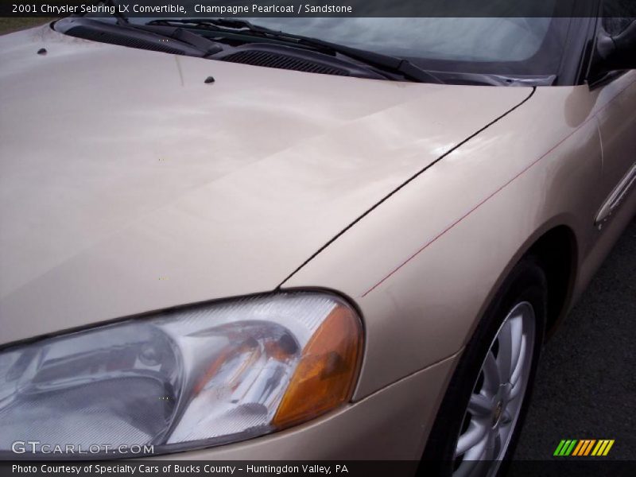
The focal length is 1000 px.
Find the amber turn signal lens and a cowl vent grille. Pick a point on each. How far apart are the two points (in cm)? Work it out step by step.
Amber turn signal lens: pixel (323, 370), depth ~ 144.8 cm
Cowl vent grille: pixel (284, 63), depth ~ 199.9 cm
Offset across the image ~ 54.8 cm
Depth offset = 199.9 - 144.8 = 55.1 cm
Total distance = sqrt(offset across the image**2 + depth offset**2) = sqrt(54.8**2 + 55.1**2) = 77.7 cm
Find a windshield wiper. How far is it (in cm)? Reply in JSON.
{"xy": [308, 42], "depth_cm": 205.8}
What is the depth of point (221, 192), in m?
1.601
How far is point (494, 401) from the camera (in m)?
1.811
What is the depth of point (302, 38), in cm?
207.5
